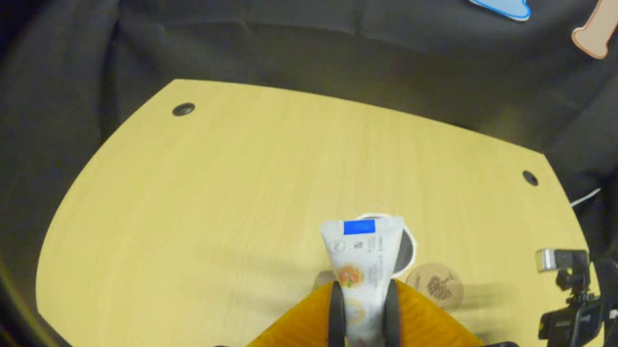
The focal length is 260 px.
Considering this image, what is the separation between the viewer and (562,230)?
361 millimetres

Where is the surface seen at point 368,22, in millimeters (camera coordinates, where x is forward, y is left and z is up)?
(497, -118, 412)

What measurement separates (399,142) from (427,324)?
50.1cm

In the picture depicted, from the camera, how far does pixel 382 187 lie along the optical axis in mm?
441

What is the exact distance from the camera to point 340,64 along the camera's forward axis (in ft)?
1.967

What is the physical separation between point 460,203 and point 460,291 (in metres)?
0.198

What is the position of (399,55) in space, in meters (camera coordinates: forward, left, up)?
(0.538, -0.206, 0.333)

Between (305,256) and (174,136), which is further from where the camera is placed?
(174,136)

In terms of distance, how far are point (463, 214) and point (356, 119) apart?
0.346 meters

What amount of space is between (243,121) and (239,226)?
0.940ft

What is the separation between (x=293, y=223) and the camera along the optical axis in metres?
0.380

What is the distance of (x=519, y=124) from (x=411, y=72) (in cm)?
37.4

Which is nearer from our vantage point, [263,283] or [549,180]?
[263,283]

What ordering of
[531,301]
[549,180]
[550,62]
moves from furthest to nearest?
[549,180], [550,62], [531,301]

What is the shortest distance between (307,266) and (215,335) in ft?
0.574

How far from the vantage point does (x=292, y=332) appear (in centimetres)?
9.2

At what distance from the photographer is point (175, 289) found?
0.288 meters

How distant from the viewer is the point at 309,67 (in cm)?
62.9

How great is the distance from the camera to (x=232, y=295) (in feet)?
0.965

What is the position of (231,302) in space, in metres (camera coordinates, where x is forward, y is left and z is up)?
(0.288, 0.112, -0.188)

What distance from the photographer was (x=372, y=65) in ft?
1.897

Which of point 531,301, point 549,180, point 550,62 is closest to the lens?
point 531,301

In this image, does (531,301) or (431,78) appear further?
(431,78)
